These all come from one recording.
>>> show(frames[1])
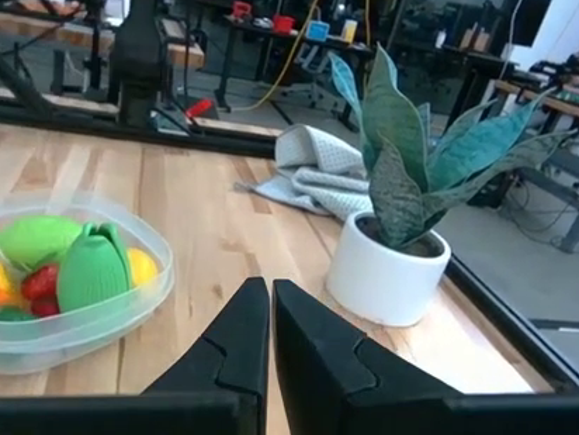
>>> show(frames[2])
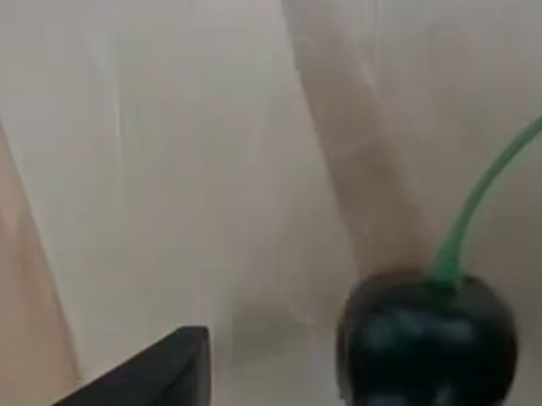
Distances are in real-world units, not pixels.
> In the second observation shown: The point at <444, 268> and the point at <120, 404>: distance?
6.6 cm
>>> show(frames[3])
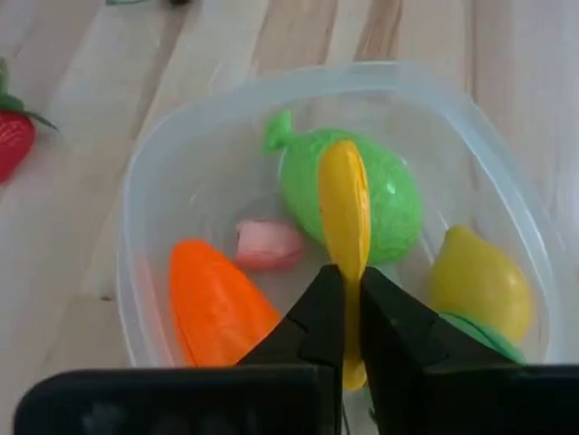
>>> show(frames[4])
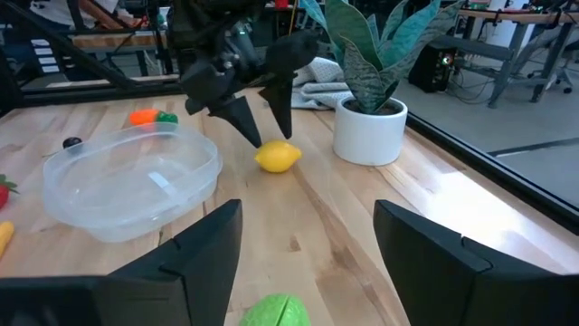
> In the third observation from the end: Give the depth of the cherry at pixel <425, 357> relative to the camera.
11.4 cm
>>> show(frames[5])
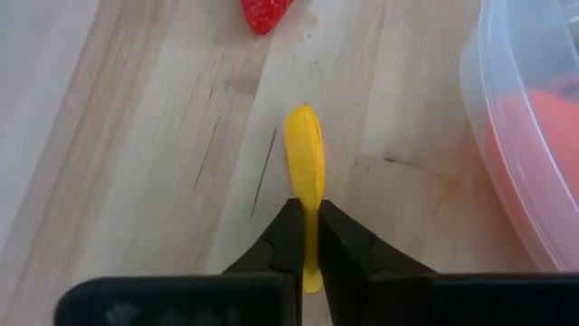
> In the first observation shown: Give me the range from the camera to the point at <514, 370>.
42.4 cm
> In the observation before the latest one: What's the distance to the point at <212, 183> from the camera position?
31.5 cm
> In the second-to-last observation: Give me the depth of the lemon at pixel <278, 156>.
37.6 cm
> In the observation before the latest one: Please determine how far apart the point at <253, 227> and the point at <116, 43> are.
165.5 cm
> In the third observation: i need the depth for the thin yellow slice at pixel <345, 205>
10.2 cm
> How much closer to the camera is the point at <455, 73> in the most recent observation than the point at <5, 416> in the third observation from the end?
3.9 cm
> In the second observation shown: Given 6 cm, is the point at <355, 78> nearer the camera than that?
No
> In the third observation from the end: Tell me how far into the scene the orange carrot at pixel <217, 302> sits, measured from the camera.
14.5 cm
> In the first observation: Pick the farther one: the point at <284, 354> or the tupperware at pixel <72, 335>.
The tupperware at pixel <72, 335>
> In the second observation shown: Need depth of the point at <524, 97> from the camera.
13.2 cm
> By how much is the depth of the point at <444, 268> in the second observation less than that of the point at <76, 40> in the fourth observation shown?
134.4 cm
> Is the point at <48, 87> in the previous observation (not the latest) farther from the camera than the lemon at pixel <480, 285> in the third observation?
Yes
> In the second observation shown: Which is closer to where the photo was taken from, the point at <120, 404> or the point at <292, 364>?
The point at <120, 404>
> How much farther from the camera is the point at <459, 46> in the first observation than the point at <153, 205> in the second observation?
407.9 cm
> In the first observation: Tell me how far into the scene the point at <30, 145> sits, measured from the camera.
58.4 cm
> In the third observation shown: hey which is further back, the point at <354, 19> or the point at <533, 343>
The point at <354, 19>
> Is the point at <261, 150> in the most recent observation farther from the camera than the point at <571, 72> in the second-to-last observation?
No
